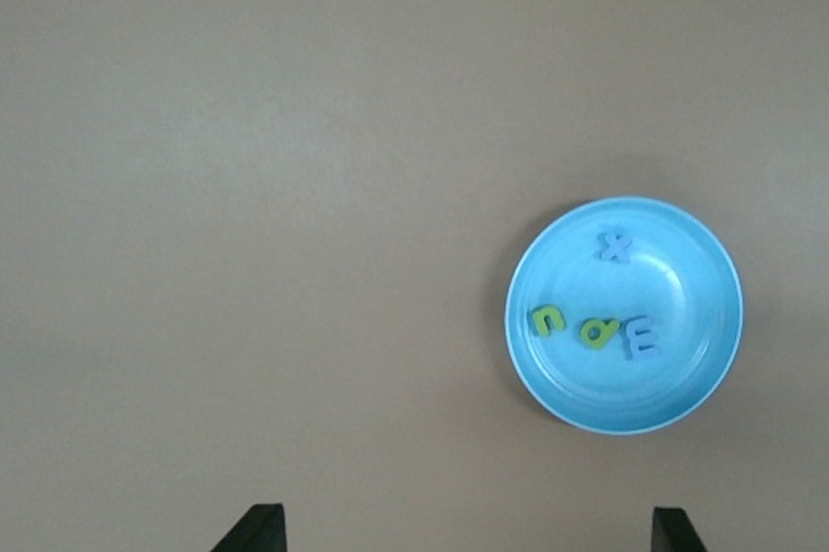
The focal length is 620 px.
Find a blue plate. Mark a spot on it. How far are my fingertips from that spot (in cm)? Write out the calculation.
Where the fingertips would meet: pixel (468, 542), depth ~ 16.4 cm
Blue plate: pixel (624, 304), depth ~ 53.6 cm
Forward = object depth - fingertip depth = 53.6 - 16.4 = 37.2 cm
Right of the fingertips ~ 11.2 cm
Down from the fingertips ~ -6.5 cm
Straight-line distance = sqrt(forward**2 + right**2 + down**2) = sqrt(37.2**2 + 11.2**2 + (-6.5)**2) = 39.4 cm
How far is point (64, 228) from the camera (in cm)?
50.3
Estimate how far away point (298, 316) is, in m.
0.525
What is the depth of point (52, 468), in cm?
52.9
